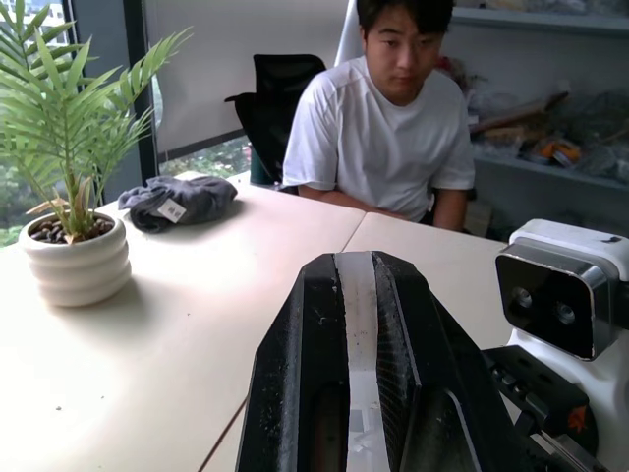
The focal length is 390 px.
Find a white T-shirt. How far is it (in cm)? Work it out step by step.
Pixel: (357, 145)
Endpoints: (295, 115), (471, 157)
Size in the image = √((471 − 295)² + (157 − 115)²) = 181 px
Physical size ≈ 46.1 cm
Distance from the camera = focal length × physical size ÷ size in the image = 390 × 46.1 ÷ 181 = 99.3 cm
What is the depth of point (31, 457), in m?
0.260
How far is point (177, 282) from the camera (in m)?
0.452
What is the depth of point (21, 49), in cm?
31.5
